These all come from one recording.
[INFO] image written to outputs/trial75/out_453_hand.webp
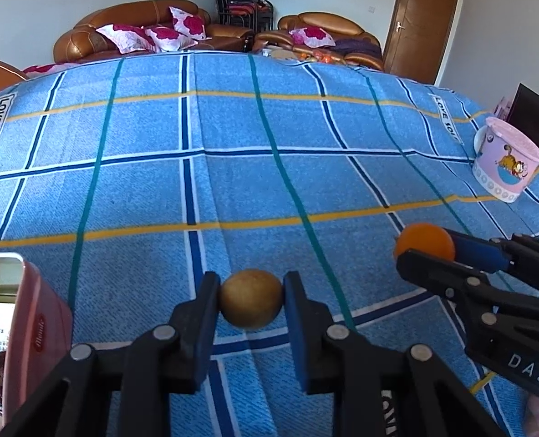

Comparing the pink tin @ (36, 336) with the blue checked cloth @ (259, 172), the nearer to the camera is the pink tin.
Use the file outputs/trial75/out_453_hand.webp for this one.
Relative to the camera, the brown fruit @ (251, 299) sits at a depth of 0.105 m.
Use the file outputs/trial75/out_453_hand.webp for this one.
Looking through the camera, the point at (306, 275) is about 0.164 m away.
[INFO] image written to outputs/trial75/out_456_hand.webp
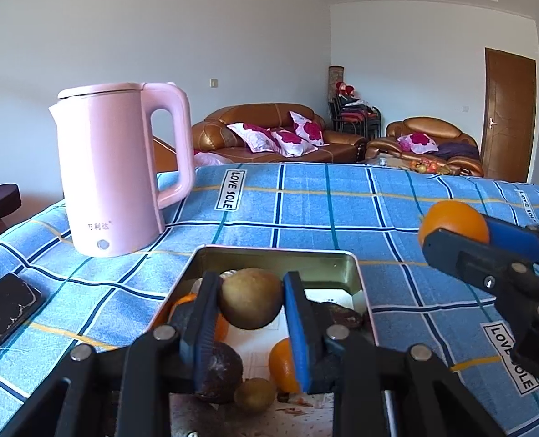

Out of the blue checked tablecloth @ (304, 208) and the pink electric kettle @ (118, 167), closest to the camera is the pink electric kettle.
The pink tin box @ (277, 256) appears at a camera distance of 0.259 m.
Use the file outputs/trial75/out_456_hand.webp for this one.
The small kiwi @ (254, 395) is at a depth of 0.145 m.
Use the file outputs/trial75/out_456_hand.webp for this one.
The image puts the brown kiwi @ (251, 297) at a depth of 0.105 m.
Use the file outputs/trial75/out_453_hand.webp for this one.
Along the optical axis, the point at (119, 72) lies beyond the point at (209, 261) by 0.085 m.
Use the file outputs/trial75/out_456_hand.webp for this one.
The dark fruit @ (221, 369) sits 0.131 m from the camera.
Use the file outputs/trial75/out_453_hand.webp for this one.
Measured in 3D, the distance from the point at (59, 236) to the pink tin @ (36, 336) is 0.092 m.
